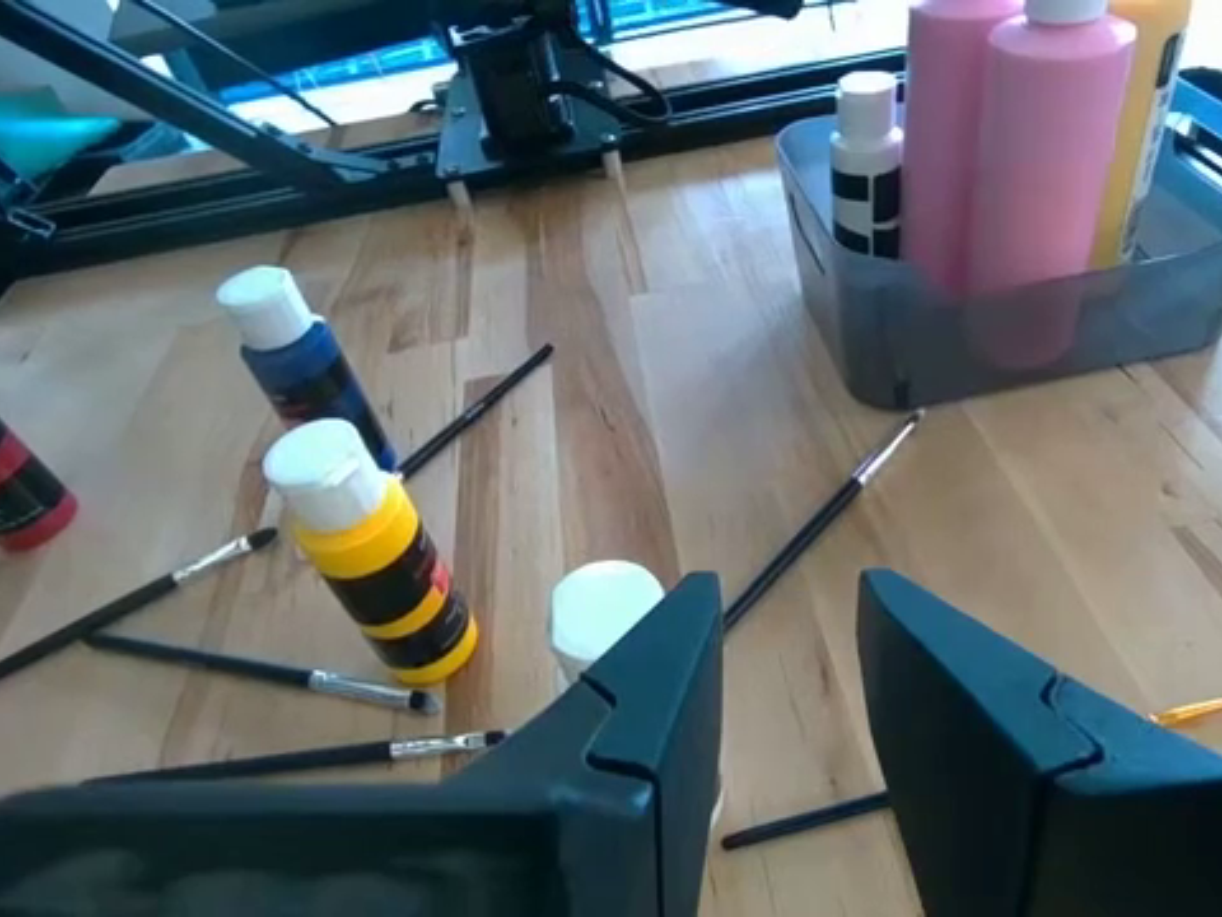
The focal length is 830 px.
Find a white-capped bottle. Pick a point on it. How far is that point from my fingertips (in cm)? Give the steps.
Where the fingertips would meet: at (805, 600), depth ~ 10.9 cm
White-capped bottle: at (607, 612), depth ~ 18.0 cm
Ahead = object depth - fingertip depth = 18.0 - 10.9 = 7.1 cm
Right of the fingertips ~ -3.6 cm
Down from the fingertips ~ 1.5 cm
Straight-line distance = sqrt(ahead**2 + right**2 + down**2) = sqrt(7.1**2 + (-3.6)**2 + 1.5**2) = 8.1 cm
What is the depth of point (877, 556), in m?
0.31
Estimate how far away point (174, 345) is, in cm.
47.0
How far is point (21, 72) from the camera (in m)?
2.75
